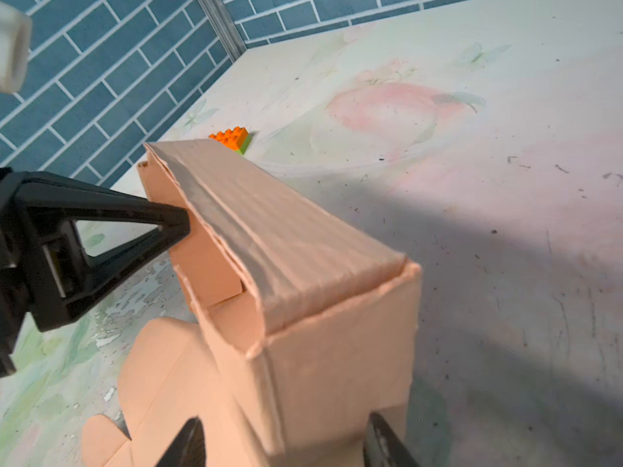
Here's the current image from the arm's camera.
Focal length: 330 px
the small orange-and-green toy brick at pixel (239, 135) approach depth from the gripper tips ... 392 millimeters.
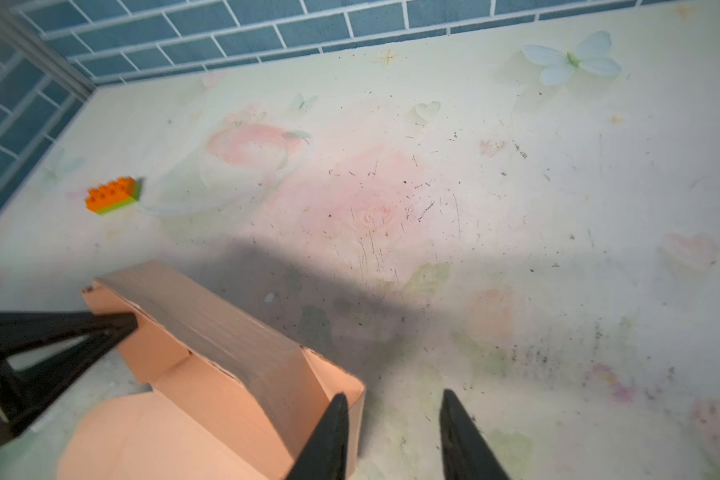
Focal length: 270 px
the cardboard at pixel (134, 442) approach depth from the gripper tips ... 84 millimeters.
